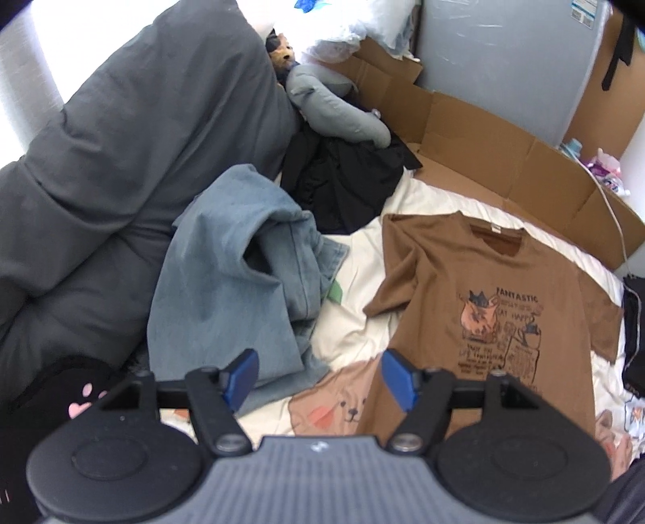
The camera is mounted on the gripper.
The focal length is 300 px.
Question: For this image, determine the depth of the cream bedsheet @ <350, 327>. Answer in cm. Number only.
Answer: 46.9

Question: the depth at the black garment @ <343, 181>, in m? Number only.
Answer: 0.566

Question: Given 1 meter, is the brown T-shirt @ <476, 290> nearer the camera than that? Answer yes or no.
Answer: Yes.

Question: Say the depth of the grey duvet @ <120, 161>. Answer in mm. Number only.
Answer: 320

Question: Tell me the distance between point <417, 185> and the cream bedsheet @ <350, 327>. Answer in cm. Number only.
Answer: 39.2

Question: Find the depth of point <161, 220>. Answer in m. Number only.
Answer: 0.418

